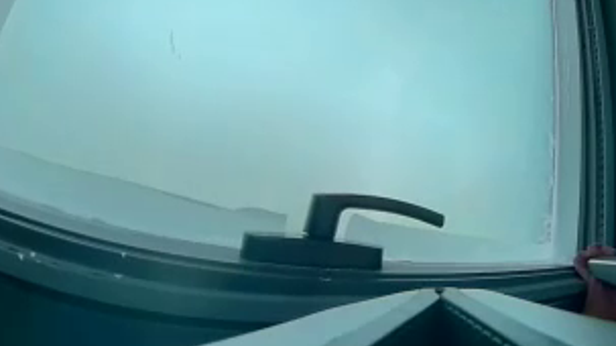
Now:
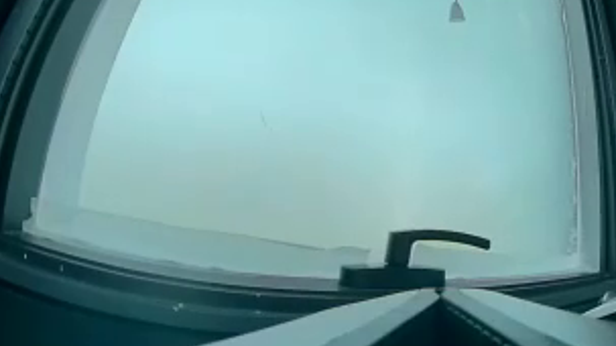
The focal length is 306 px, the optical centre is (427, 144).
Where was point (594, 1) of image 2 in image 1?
out of view
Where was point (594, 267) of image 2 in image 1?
[570, 258]
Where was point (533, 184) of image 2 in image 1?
[505, 158]
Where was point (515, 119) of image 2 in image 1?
[488, 81]
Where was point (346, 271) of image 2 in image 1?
[251, 239]
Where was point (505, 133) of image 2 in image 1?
[475, 95]
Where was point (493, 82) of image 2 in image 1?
[465, 37]
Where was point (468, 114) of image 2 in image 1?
[432, 68]
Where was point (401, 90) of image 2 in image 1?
[351, 29]
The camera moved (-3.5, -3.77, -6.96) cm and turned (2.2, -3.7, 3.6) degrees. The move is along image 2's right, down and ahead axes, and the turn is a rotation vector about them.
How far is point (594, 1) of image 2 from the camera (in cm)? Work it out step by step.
Same point in image 1: out of view, so can't triangulate
Depth ≈ 59.9 cm
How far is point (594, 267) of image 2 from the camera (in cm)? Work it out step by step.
Same point in image 1: (570, 258)
Lens distortion: too large to triangulate
Depth ≈ 49.0 cm
